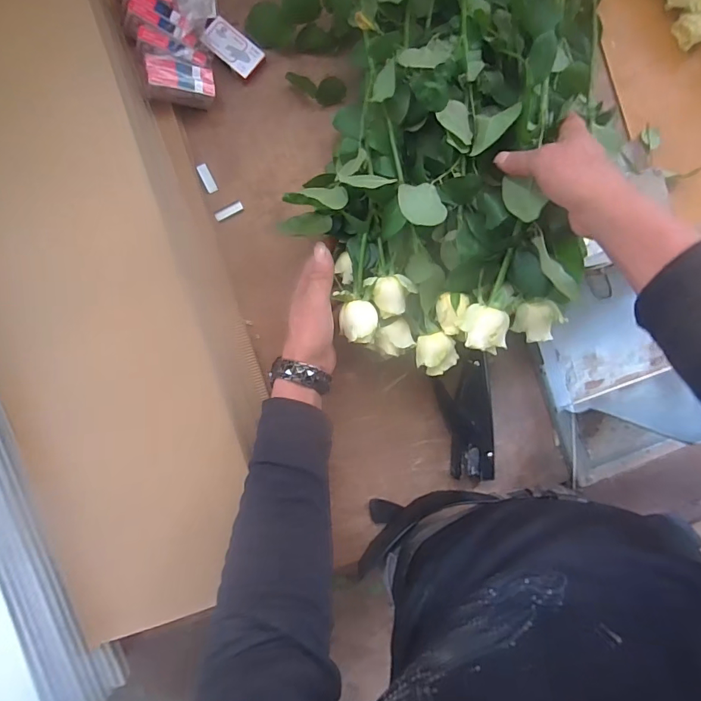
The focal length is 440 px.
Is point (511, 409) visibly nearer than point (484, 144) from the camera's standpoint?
No

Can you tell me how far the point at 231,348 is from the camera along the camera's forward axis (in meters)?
0.50

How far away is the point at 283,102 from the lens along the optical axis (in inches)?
19.73

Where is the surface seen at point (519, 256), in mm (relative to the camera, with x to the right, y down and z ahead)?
(175, -100, 453)

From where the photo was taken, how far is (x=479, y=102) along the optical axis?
0.46 metres

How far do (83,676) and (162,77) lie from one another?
637 mm

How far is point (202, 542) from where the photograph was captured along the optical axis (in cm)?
47.6

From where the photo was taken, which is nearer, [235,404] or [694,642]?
[694,642]

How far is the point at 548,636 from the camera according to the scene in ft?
0.81

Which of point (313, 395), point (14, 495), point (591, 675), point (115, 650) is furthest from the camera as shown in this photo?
point (115, 650)

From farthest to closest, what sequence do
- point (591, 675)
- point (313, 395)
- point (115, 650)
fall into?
point (115, 650) > point (313, 395) > point (591, 675)

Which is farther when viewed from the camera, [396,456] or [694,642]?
[396,456]

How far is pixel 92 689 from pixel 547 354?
61.9 cm

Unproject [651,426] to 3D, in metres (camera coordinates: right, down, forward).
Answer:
(0.359, 0.086, 0.550)

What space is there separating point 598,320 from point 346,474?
1.187 feet

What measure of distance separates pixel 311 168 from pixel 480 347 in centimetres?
28.9

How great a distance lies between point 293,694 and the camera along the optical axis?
29.3 cm

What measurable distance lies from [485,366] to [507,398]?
0.196ft

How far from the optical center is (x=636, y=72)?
525 mm

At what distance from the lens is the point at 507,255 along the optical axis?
453 mm

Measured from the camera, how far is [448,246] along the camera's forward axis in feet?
1.52

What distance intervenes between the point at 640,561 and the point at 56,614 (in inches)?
21.20

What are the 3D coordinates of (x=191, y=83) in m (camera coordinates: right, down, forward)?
(-0.176, -0.296, 0.450)
